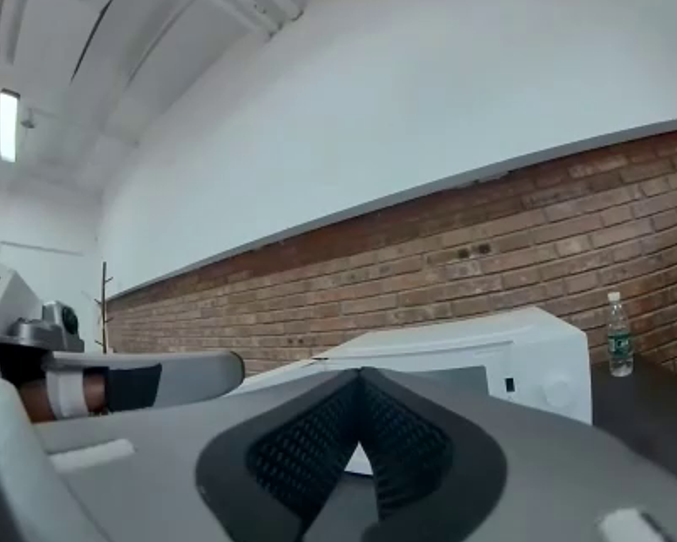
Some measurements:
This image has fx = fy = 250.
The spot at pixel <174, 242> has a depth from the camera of 153 centimetres.
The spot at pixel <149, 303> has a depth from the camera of 203 centimetres.
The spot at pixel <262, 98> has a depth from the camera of 117 centimetres.
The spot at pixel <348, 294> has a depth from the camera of 100 centimetres.
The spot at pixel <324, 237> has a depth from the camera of 107 centimetres.
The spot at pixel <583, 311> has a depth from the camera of 58 centimetres.
